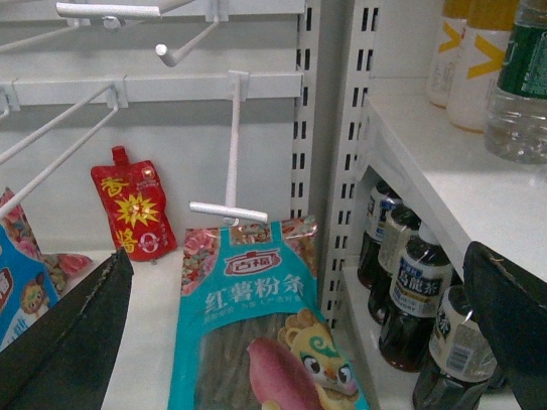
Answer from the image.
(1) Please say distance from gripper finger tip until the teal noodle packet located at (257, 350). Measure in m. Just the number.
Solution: 0.354
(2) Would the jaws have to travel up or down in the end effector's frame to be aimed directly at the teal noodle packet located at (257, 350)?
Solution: down
